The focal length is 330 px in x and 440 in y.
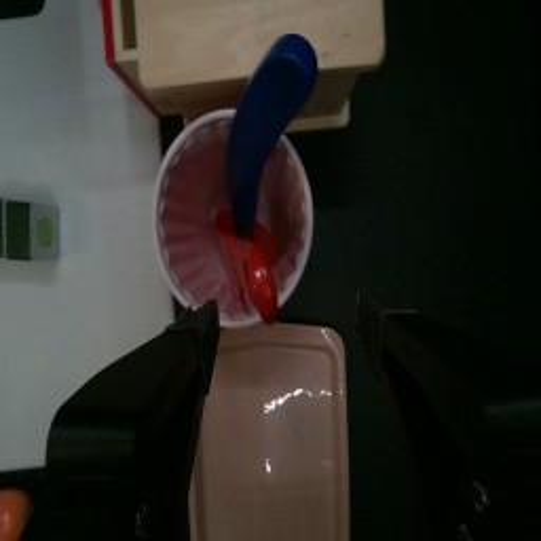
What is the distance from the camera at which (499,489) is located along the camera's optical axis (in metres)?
0.067

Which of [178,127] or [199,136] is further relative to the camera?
[178,127]

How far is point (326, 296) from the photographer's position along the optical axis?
317 mm

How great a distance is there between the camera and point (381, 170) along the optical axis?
0.313m

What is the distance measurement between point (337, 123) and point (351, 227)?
2.90 inches

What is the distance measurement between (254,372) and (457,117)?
0.266 meters

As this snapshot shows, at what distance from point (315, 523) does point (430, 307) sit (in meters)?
0.194

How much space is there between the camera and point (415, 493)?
10.2cm

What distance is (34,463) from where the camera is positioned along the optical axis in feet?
1.050

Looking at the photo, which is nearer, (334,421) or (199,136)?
(199,136)

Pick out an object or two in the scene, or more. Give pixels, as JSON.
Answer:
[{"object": "red knife", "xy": [252, 273]}]

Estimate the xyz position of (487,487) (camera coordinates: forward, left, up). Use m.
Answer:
(0.070, -0.046, -0.034)

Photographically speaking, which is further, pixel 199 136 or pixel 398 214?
pixel 398 214

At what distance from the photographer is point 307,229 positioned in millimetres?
208

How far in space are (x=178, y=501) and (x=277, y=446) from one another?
0.774 ft

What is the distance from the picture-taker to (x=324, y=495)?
1.059ft

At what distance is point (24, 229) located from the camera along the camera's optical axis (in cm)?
27.5

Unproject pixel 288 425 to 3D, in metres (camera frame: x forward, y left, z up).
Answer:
(0.320, -0.016, -0.112)
